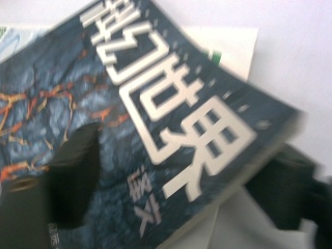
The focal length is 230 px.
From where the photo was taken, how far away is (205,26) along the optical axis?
171mm

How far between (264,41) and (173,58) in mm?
65

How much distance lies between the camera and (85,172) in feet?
0.242

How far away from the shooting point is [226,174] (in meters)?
0.087

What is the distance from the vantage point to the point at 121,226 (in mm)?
101

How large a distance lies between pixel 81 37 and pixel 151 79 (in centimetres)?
7.7

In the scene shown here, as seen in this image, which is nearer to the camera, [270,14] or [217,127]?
[217,127]

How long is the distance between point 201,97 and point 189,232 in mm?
60

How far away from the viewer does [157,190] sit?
103 mm

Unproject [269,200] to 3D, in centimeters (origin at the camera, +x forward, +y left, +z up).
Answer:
(7.3, -3.2, -2.4)

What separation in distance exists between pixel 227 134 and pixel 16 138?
131mm

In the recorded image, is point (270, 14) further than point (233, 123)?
Yes

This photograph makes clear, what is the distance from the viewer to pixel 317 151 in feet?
0.387

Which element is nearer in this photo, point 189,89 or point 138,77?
point 189,89

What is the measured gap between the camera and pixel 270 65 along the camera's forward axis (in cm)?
14.5

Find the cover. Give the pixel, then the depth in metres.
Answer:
(86,104), 0.136 metres

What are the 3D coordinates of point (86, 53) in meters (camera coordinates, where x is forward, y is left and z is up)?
(0.157, 0.057, 0.051)

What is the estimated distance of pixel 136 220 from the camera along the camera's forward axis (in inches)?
3.94
